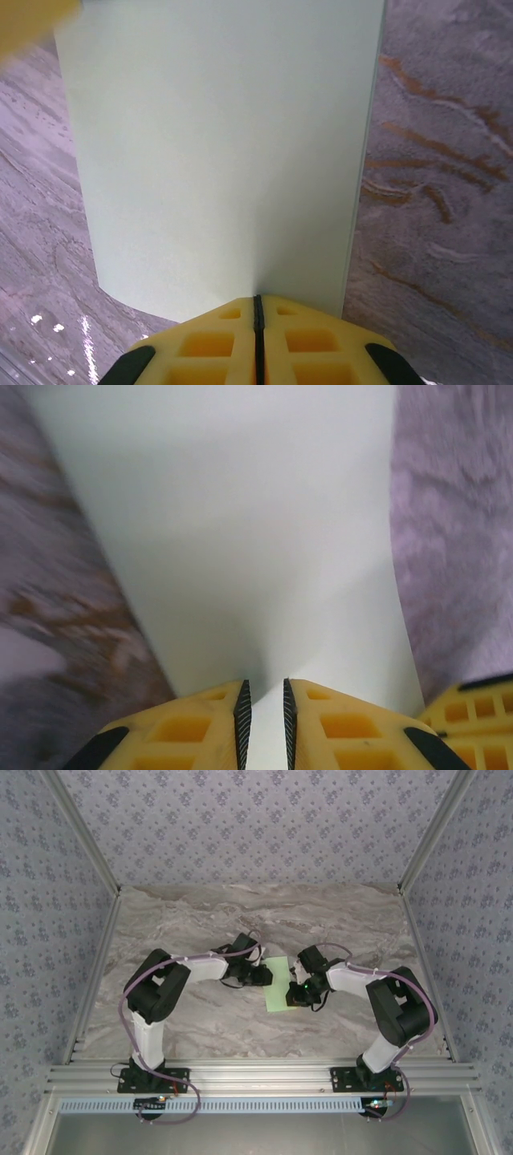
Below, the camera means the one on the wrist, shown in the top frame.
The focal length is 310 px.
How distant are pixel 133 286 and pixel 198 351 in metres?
0.063

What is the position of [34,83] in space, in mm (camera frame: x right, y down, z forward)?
(-79, -39, 109)

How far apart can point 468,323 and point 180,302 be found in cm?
8.6

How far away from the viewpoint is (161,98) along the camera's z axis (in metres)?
0.083

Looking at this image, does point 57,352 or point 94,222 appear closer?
point 94,222

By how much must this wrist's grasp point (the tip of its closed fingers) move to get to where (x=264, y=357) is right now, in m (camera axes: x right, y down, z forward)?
(0.000, -0.003, -0.032)

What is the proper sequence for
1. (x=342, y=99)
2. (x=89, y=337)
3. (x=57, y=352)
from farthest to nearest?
(x=57, y=352) → (x=89, y=337) → (x=342, y=99)

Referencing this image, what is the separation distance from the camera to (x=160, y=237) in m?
0.104

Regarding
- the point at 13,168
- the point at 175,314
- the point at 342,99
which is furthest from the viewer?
the point at 13,168

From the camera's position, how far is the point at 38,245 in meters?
0.155

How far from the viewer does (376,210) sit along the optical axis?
67 millimetres

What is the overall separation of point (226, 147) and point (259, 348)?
4.7 cm

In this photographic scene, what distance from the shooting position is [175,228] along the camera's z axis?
0.322 ft

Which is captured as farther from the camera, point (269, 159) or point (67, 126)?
point (67, 126)

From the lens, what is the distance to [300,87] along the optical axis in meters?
0.065

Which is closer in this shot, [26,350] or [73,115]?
[73,115]

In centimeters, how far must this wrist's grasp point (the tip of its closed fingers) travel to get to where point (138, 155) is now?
6.0

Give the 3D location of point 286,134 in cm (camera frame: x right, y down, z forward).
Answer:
(0.6, -1.3, 7.0)

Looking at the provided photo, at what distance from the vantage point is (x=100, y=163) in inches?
4.18

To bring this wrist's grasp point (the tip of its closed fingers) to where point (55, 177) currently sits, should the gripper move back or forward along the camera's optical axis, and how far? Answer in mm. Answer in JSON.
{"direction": "forward", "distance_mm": 32}

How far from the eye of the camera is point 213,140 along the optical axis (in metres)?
0.080

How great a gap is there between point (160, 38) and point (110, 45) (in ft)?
0.062

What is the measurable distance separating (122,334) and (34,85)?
0.111m

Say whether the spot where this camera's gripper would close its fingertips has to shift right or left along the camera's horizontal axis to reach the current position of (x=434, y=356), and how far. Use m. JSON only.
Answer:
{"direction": "right", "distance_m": 0.040}

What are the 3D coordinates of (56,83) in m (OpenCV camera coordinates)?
(-0.067, -0.037, 0.103)

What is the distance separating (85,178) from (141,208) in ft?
0.094

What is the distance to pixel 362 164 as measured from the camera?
0.065m
